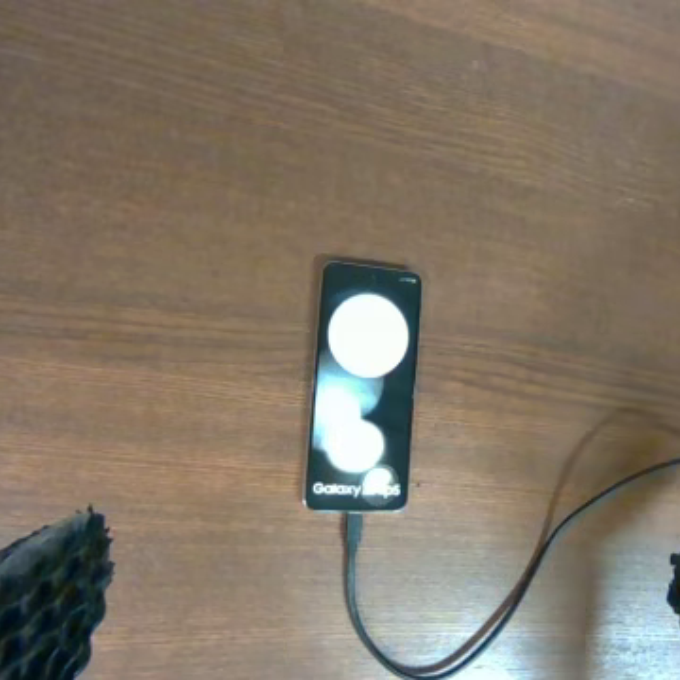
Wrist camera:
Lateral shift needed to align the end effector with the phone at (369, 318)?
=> Just about 2.5 cm to the left.
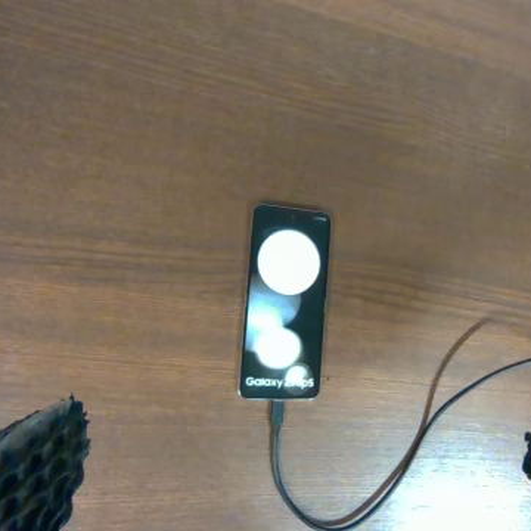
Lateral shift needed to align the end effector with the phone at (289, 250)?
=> Just about 2.5 cm to the left.
